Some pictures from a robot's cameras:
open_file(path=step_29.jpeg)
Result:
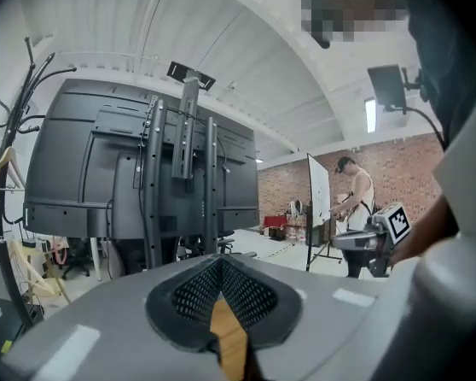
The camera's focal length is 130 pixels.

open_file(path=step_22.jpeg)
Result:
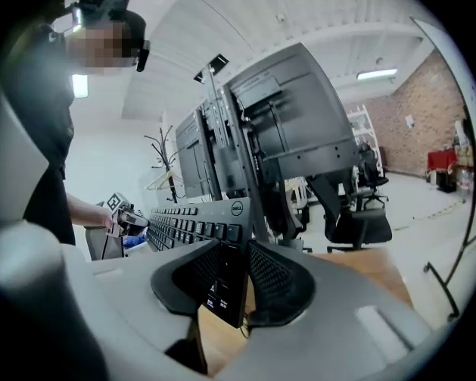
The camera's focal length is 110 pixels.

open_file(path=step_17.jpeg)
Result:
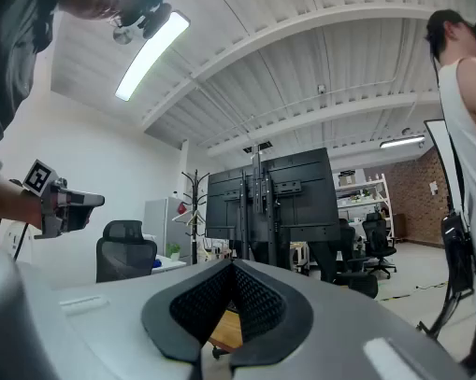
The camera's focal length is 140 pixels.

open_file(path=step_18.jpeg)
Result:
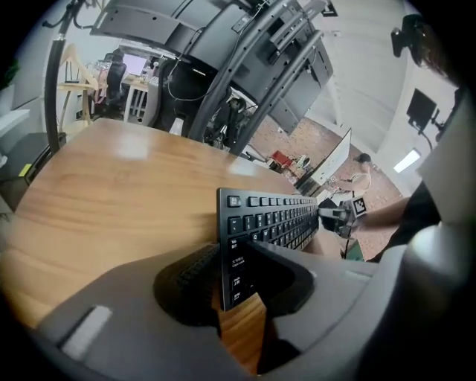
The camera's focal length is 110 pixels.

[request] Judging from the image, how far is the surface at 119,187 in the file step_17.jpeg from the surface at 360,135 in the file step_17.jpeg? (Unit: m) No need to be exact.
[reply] 4.6
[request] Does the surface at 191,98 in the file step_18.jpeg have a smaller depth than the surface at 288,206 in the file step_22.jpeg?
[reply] Yep
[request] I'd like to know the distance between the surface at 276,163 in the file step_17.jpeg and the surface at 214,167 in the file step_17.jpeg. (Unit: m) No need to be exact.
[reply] 2.4
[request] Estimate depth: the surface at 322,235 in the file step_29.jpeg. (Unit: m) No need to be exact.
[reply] 3.0
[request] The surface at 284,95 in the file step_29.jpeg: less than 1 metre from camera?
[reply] Nope
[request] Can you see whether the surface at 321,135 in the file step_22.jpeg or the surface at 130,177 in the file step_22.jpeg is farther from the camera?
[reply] surface at 130,177 in the file step_22.jpeg
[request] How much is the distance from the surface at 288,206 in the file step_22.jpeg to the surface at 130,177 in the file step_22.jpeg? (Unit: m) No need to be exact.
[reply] 2.3
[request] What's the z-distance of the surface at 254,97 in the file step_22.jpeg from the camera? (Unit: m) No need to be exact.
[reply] 0.4
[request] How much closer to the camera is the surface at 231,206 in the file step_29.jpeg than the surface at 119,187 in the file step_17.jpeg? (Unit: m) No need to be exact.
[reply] 1.1
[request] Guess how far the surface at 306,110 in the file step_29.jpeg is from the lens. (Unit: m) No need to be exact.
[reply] 2.3
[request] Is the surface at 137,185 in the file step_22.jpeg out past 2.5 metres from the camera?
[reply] Nope
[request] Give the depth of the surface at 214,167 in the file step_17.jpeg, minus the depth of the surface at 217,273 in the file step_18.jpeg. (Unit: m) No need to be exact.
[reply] 3.2
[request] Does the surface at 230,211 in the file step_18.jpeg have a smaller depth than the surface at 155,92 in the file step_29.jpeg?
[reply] Yep
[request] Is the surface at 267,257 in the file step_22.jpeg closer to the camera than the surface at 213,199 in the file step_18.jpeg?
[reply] Yep
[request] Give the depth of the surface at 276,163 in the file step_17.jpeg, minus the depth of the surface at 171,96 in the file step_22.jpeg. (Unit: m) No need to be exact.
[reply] -0.5
